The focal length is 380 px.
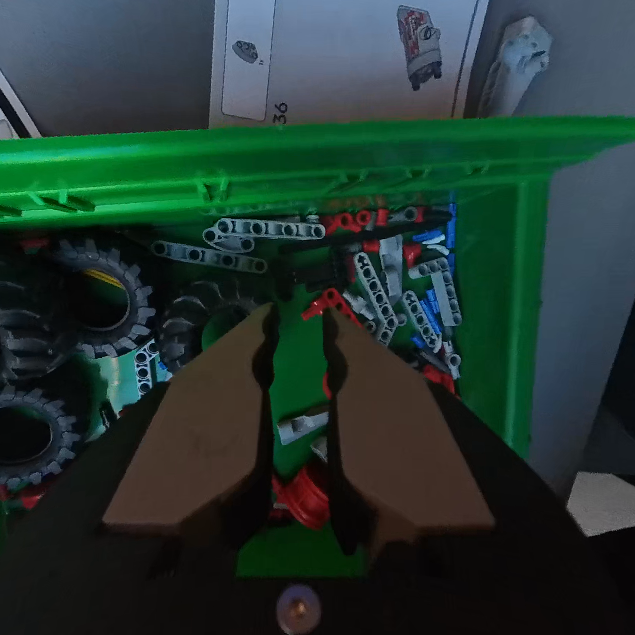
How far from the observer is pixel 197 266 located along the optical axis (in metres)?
0.190

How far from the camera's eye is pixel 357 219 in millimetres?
201

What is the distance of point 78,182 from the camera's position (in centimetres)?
10.5

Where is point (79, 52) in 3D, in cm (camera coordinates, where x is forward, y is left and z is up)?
(16.9, 10.3, 11.3)

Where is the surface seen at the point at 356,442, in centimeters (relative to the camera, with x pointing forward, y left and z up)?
(7.7, -0.8, -2.6)

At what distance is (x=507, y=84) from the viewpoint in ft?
0.705

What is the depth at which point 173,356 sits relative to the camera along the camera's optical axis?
0.511 ft

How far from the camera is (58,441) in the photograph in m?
0.164

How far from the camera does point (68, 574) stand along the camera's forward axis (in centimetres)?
5.2

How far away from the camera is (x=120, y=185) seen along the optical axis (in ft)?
0.365

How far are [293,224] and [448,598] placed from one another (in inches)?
6.49

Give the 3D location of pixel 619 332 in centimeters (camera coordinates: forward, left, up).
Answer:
(27.1, -20.6, -1.2)

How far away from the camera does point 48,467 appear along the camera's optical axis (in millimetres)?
164
